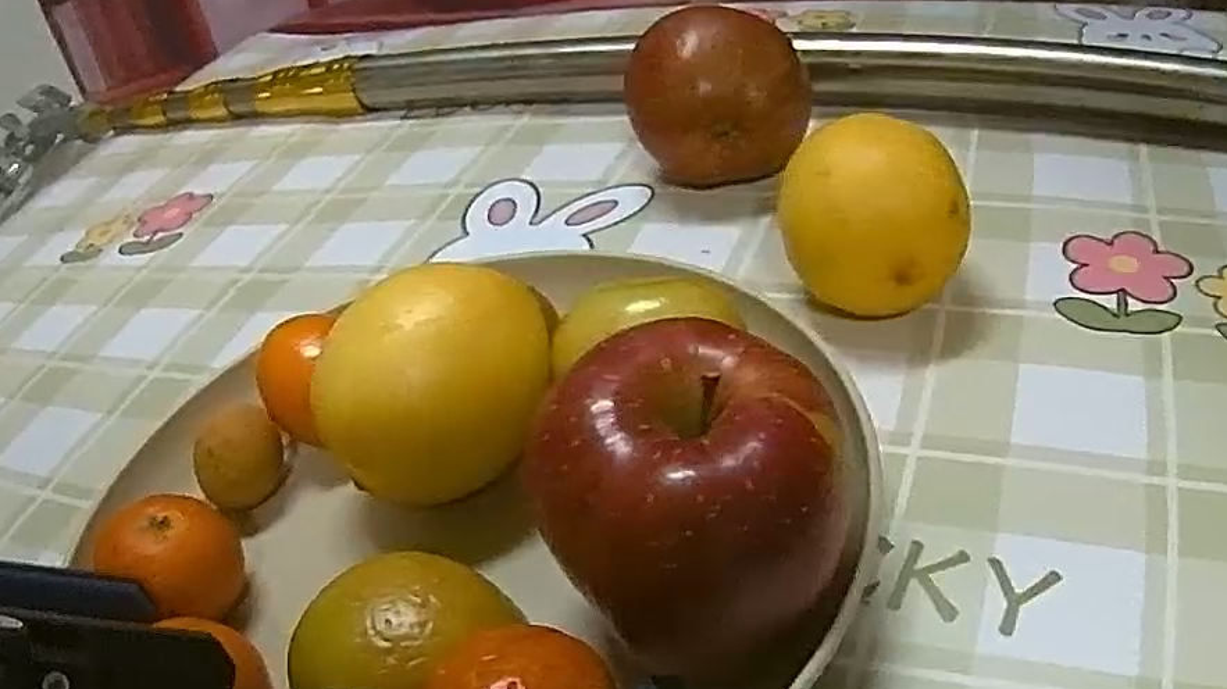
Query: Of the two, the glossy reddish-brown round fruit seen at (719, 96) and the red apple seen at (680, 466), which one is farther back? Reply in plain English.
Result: In terms of distance to the camera, between the glossy reddish-brown round fruit seen at (719, 96) and the red apple seen at (680, 466) the larger belongs to the glossy reddish-brown round fruit.
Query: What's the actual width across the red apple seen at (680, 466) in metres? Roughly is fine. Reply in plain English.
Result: In reality, the red apple seen at (680, 466) is 0.06 m wide.
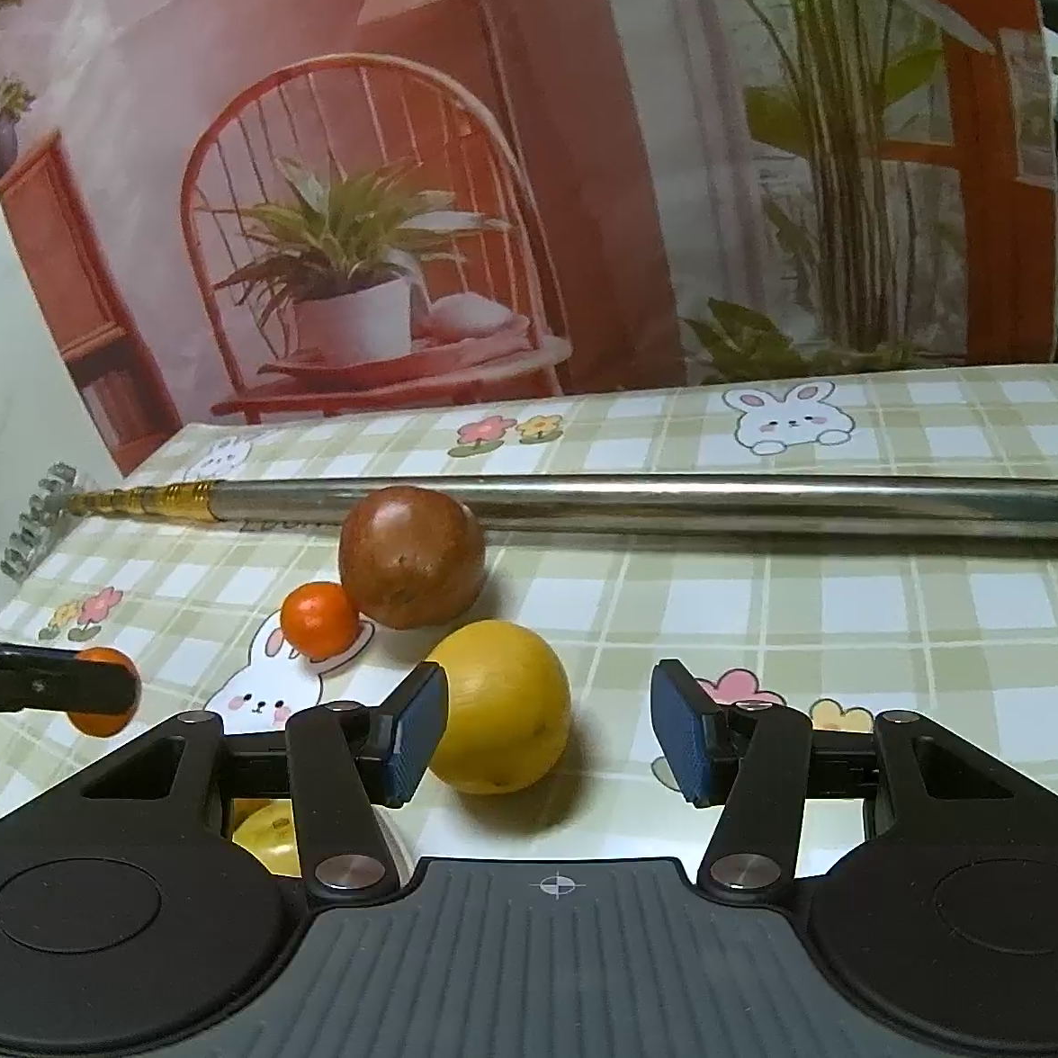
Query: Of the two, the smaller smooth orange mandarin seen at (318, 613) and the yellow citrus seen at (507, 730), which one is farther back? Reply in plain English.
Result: In terms of distance to the camera, between the smaller smooth orange mandarin seen at (318, 613) and the yellow citrus seen at (507, 730) the larger belongs to the smaller smooth orange mandarin.
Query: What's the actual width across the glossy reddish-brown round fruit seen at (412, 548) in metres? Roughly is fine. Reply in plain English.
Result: In reality, the glossy reddish-brown round fruit seen at (412, 548) is 0.06 m wide.
